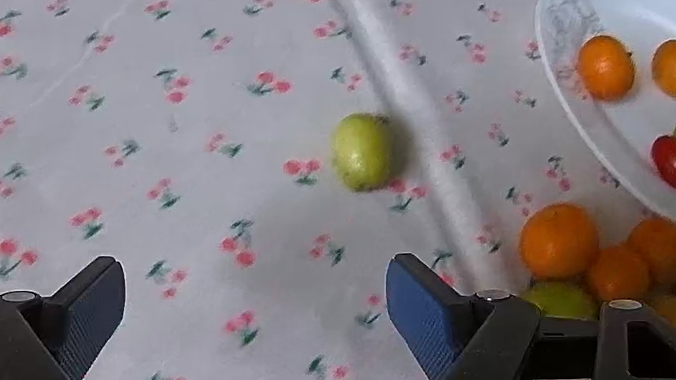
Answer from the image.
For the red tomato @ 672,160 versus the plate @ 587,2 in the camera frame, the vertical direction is down.
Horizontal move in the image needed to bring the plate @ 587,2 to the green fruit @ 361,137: left.
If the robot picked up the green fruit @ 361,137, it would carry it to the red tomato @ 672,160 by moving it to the right in the frame.
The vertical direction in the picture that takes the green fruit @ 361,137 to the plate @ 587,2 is up.
